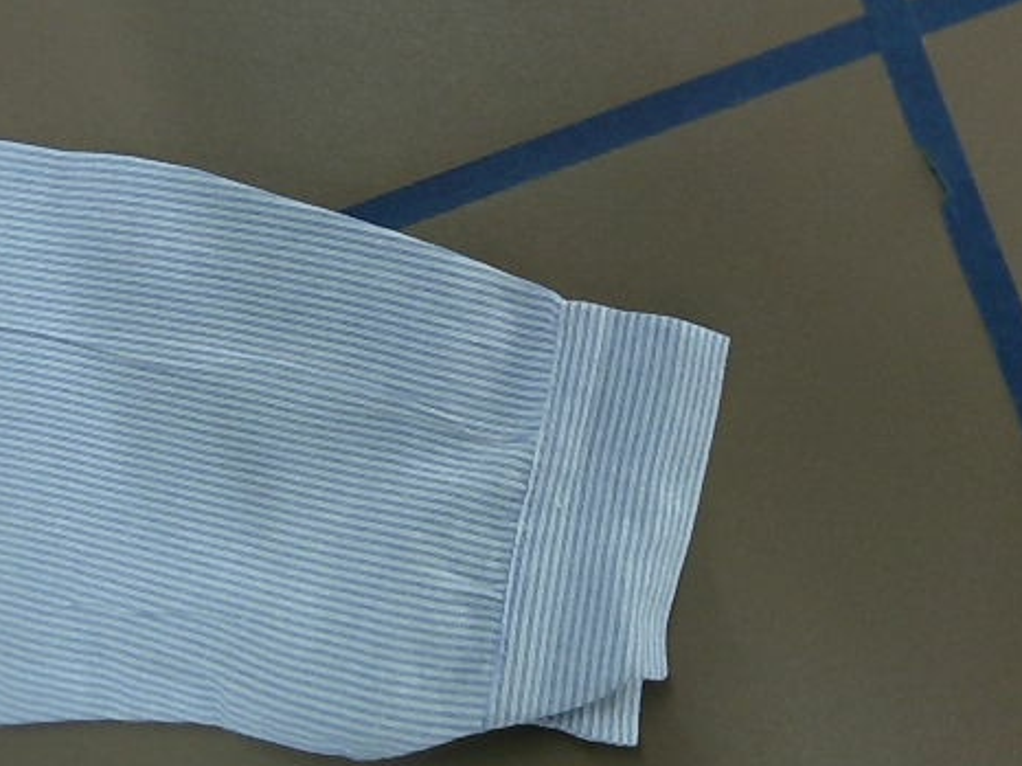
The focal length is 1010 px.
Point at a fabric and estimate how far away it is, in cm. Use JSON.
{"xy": [110, 437], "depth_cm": 27.1}
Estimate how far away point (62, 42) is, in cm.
27.7
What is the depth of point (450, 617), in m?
0.244
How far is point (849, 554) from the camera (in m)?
0.246
